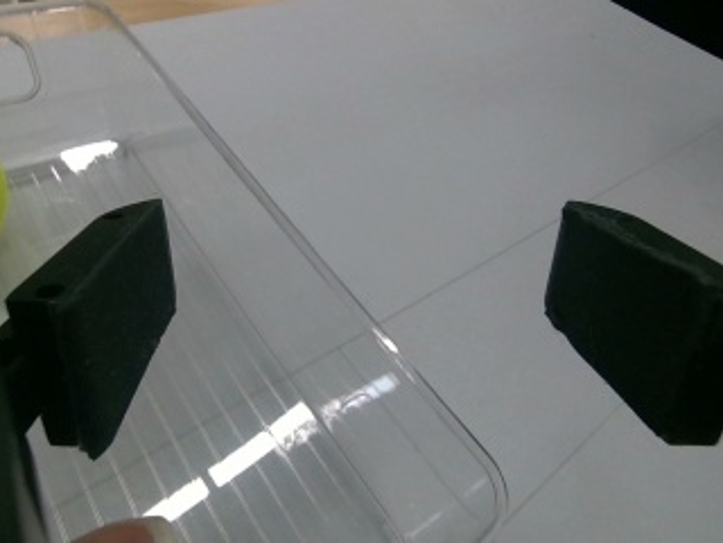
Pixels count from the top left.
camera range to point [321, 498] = 7 inches
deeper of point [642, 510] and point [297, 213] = point [297, 213]
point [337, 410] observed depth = 8 inches
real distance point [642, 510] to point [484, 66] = 14 inches
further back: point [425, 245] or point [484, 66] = point [484, 66]
